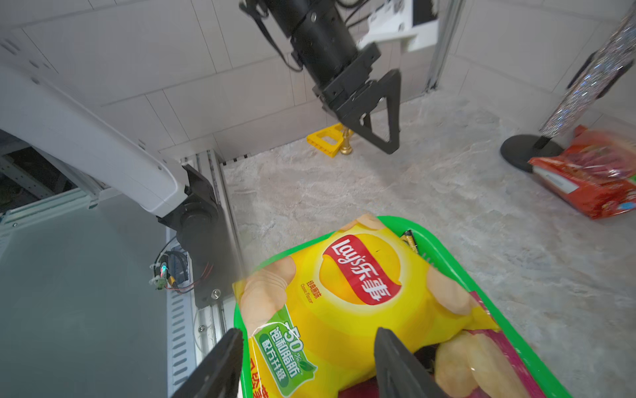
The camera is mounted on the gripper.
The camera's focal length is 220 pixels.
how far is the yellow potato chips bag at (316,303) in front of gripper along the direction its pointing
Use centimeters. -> 8.7 centimeters.
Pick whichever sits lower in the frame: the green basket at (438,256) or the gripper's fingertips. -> The gripper's fingertips.
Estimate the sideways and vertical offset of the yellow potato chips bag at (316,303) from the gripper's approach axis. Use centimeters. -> Right: 0.6 centimeters and down: 7.6 centimeters.
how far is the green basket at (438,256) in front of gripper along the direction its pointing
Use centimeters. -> 16.3 centimeters.
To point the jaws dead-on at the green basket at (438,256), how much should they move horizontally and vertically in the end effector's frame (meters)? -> Right: 0.160 meters and down: 0.083 meters.
